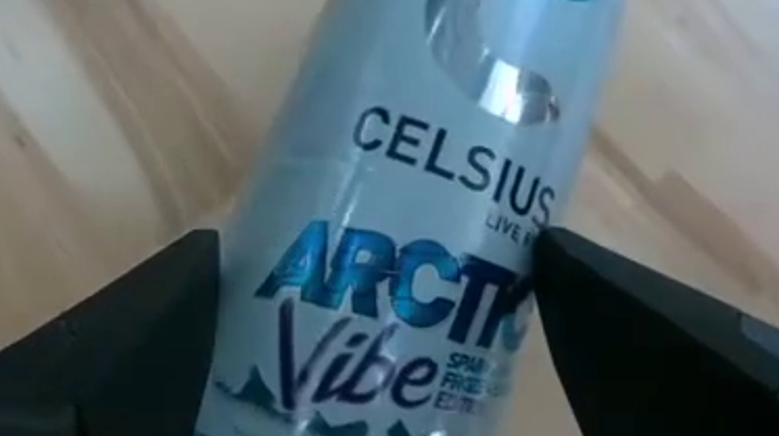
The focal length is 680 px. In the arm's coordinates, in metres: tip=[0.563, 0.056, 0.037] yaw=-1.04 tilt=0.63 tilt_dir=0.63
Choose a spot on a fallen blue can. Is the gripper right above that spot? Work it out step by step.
Fallen blue can: pixel (437, 176)
Spot straight below the gripper: (393, 263)
Error right in the image ≈ 0.006 m
Error up in the image ≈ 0.012 m
Image right, in the arm's axes = (cos(yaw), sin(yaw)) = (cos(-1.04), sin(-1.04)) = (0.506, -0.862)
Image up, in the arm's axes = (-sin(yaw), cos(yaw)) = (0.862, 0.506)
Move = error right * image right + error up * image up = 0.006 * (0.506, -0.862) + 0.012 * (0.862, 0.506) = (0.013, 0.001) m
New position = tip + move = (0.563, 0.056) + (0.013, 0.001) = (0.576, 0.057) m
Length of the move = sqrt(0.013^2 + 0.001^2) = 0.013 m
Lined up (within 0.02 m)? 0.013 < 0.02, so yes
